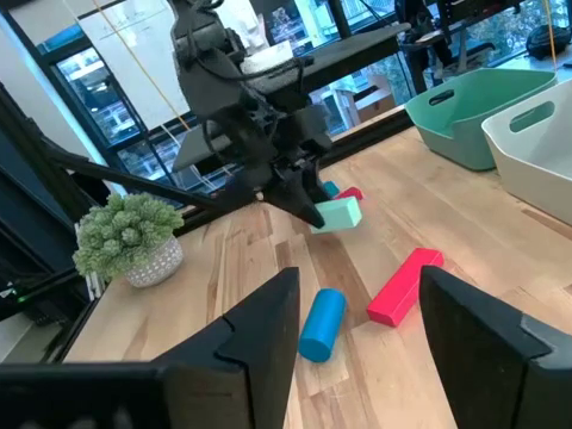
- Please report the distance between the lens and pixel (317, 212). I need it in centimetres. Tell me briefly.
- From where the picture was taken, pixel (317, 212) is about 46.6 cm away.
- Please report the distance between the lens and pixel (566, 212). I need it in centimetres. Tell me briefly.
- From where the picture was taken, pixel (566, 212) is about 32.2 cm away.
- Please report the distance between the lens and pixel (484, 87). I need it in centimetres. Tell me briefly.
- From where the picture was taken, pixel (484, 87) is about 58.5 cm away.
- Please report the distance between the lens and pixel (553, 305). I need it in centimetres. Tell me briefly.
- From where the picture was taken, pixel (553, 305) is about 26.9 cm away.
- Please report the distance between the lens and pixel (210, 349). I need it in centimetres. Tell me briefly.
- From where the picture was taken, pixel (210, 349) is about 6.4 cm away.
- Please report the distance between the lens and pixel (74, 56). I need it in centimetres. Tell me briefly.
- From where the picture was taken, pixel (74, 56) is about 340.9 cm away.
